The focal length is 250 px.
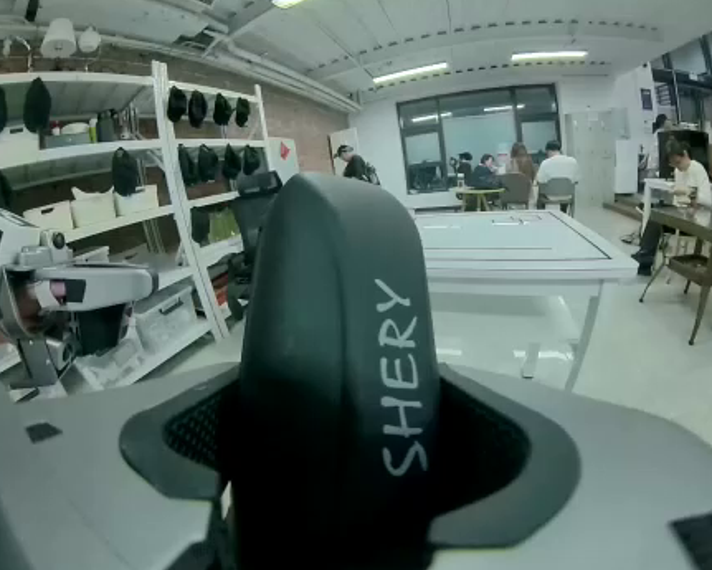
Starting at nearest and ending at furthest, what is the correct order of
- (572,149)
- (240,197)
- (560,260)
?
(560,260), (240,197), (572,149)

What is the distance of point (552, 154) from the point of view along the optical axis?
2.48 meters

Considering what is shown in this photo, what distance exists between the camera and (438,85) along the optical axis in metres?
4.12

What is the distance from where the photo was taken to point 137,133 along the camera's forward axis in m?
1.32

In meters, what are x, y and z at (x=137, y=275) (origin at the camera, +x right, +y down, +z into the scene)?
(-0.175, -0.002, 0.163)

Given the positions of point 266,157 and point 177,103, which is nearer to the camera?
point 177,103

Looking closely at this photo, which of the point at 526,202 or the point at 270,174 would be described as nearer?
the point at 270,174

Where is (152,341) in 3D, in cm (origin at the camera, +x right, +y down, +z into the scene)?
(-123.3, 39.0, 128.7)

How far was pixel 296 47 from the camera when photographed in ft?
7.87

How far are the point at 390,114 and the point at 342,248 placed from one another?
6099mm

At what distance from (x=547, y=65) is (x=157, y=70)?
20.409 feet

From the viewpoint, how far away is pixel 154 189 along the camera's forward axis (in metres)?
1.20

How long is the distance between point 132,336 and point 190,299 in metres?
0.45

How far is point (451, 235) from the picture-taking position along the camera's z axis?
2.314ft

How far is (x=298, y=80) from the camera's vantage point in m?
2.77

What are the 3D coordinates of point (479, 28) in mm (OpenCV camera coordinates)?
(1754, -3353, 2110)

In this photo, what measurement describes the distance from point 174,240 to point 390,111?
516.2 cm

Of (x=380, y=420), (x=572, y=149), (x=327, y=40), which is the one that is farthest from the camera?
(x=572, y=149)

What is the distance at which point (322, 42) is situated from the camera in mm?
2373

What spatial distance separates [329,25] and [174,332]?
140.10 inches

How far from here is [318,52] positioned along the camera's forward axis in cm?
262.9

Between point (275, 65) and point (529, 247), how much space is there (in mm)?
3355

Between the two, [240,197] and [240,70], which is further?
[240,70]
